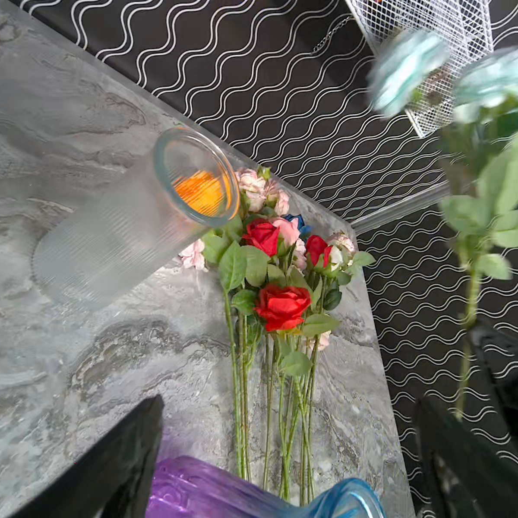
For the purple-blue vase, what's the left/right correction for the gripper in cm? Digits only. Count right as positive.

-7.6

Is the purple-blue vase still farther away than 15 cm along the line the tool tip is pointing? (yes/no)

no

